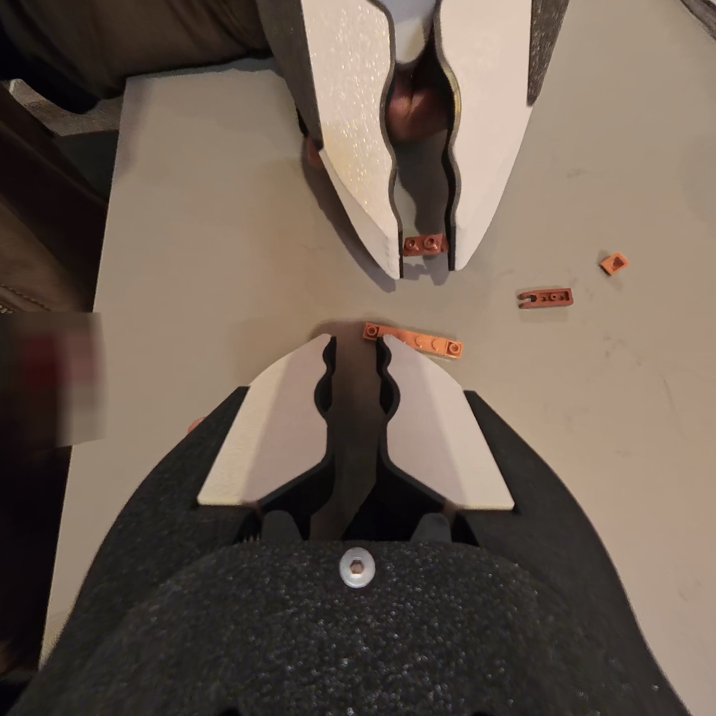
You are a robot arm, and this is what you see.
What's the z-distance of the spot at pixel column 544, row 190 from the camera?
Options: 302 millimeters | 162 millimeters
162 millimeters
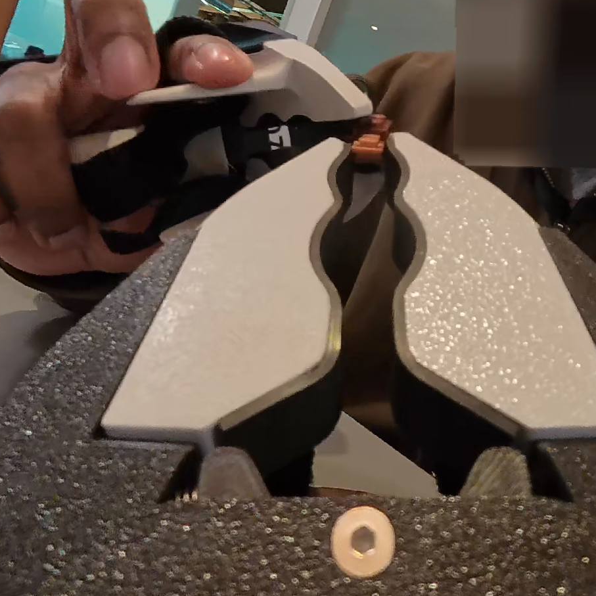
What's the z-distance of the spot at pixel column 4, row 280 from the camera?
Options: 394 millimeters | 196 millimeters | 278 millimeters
394 millimeters
